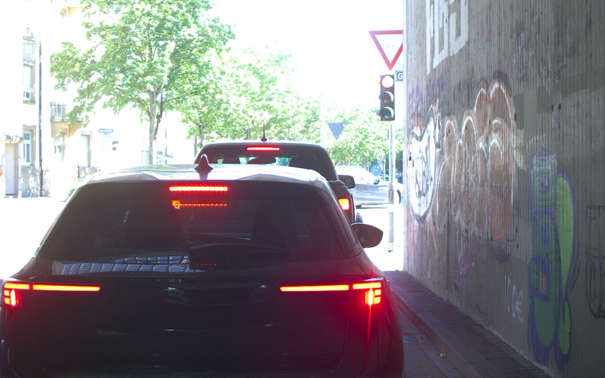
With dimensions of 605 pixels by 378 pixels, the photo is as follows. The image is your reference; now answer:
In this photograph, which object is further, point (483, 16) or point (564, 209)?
point (483, 16)

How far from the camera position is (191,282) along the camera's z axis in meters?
4.32

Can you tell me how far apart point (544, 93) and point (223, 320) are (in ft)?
14.2

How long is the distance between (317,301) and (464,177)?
7261 mm

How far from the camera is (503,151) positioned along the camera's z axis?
9474 millimetres

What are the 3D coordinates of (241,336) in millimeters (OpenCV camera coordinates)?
(-235, 567, 4315)

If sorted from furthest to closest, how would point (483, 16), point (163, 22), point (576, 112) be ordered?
point (163, 22) → point (483, 16) → point (576, 112)

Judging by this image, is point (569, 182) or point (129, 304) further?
point (569, 182)

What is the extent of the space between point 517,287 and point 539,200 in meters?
1.05

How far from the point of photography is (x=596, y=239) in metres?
6.66

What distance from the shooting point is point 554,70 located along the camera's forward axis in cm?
756

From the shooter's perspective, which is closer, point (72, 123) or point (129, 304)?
point (129, 304)

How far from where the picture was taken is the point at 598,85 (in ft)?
21.7

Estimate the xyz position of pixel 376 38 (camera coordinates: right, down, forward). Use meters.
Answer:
(1.29, -2.59, 19.30)

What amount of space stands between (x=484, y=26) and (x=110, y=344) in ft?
22.3

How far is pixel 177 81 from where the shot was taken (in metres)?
53.3

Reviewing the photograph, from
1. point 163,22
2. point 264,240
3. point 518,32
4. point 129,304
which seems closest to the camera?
point 129,304

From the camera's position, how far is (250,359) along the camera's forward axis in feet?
14.3

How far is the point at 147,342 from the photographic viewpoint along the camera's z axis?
426 cm

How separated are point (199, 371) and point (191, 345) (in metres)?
0.13

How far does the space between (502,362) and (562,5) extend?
8.85 feet

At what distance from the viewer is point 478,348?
913cm

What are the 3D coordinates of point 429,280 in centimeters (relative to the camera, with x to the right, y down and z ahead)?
(161, 116, 1418)
